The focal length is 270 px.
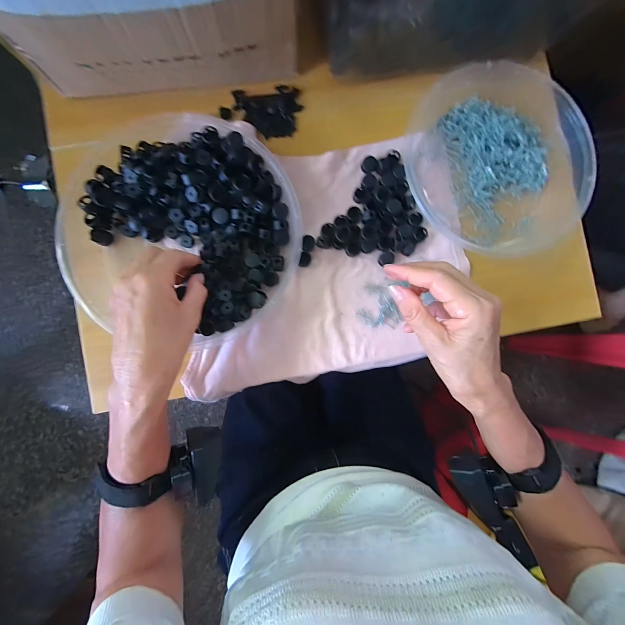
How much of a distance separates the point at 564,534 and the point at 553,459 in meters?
0.069

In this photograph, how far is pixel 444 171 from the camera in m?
0.316

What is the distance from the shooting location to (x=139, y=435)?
0.213 metres

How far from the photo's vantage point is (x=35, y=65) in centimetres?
26.3

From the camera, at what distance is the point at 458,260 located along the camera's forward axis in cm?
31.3

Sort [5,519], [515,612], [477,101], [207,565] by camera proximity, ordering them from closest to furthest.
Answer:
[515,612], [477,101], [207,565], [5,519]

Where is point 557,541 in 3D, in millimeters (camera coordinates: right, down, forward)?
(226, 211, 250)

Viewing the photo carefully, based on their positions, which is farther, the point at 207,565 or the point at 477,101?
the point at 207,565

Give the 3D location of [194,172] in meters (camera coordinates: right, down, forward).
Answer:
(-0.118, -0.139, 0.271)

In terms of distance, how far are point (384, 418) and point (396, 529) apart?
0.780 ft

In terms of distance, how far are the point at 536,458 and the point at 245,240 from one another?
1.152 feet

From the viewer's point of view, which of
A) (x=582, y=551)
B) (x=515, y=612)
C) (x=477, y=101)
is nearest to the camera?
(x=515, y=612)

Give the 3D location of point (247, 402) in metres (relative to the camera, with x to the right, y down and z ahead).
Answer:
(-0.104, 0.143, 0.431)

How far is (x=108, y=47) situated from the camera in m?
0.249

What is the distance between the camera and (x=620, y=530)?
0.733 m

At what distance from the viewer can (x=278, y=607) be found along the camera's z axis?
0.175 metres

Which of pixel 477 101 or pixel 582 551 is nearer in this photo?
pixel 582 551

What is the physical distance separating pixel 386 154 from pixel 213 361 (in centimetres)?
30.3

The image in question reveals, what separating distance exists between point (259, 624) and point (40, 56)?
0.498m

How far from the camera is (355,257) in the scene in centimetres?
31.1

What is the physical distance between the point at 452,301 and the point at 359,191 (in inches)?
6.52

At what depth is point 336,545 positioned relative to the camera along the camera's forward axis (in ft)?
0.749
